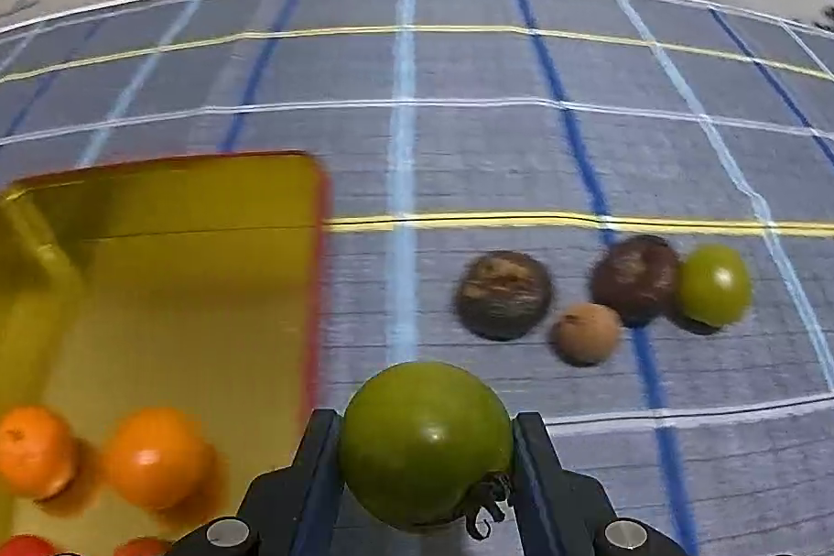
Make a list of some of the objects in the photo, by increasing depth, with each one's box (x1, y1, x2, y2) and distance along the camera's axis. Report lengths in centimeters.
dark brown round fruit: [550, 302, 623, 366]; 21.2 cm
dark brown round fruit: [454, 250, 553, 341]; 22.1 cm
dark brown round fruit: [590, 235, 679, 328]; 22.3 cm

